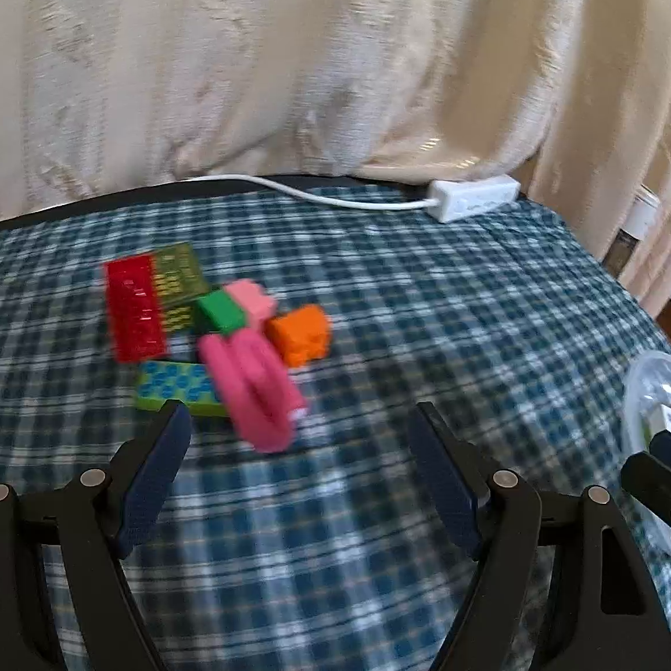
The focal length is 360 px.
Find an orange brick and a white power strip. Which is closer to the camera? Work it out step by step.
Orange brick: at (300, 333), depth ≈ 21.8 cm
White power strip: at (455, 200), depth ≈ 38.0 cm
Comparison: 21.8 < 38.0
Closer: orange brick
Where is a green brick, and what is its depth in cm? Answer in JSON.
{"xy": [216, 312], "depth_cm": 22.6}
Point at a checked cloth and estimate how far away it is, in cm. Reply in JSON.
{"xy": [313, 577], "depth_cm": 14.1}
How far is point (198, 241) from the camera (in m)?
0.332
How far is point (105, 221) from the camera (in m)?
0.354
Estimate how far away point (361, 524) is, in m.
0.163
